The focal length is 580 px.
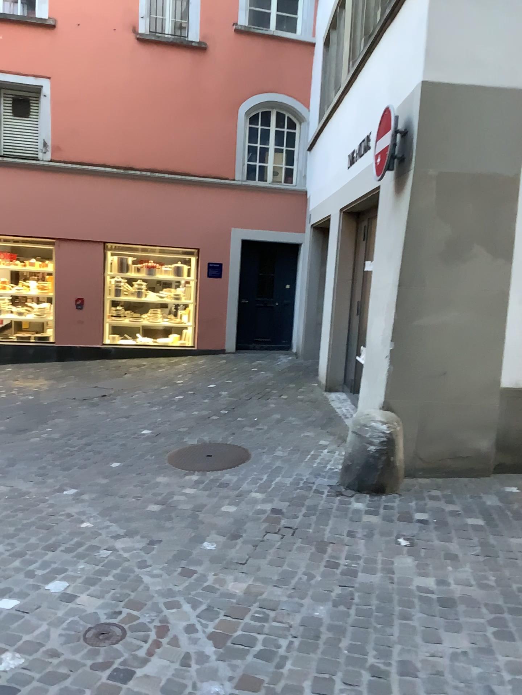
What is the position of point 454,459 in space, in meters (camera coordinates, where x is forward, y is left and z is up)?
(4.43, -1.48, -0.91)

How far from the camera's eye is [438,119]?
4191mm

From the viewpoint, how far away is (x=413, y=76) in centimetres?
427

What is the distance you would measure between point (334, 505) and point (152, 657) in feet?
6.15

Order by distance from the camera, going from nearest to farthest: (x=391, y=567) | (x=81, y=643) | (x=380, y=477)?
(x=81, y=643)
(x=391, y=567)
(x=380, y=477)

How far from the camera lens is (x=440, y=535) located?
3475 mm

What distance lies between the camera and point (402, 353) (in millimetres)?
4340

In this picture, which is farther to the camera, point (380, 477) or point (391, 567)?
point (380, 477)

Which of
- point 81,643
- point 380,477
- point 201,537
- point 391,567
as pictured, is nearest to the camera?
point 81,643

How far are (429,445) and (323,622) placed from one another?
2156mm

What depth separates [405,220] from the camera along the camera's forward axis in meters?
4.28

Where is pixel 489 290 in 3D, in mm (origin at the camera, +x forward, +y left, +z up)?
(4312, -1704, 367)

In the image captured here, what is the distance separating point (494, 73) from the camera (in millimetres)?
4145

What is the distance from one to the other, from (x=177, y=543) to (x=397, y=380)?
2019mm

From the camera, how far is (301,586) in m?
2.86

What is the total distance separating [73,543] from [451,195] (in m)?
3.44

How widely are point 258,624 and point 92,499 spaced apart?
5.90 feet

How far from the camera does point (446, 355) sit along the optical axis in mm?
4352

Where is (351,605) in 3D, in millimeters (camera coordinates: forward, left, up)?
(2680, -419, -1227)

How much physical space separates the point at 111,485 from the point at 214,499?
2.60ft

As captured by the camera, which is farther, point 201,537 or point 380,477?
point 380,477

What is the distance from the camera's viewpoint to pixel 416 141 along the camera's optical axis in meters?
4.23
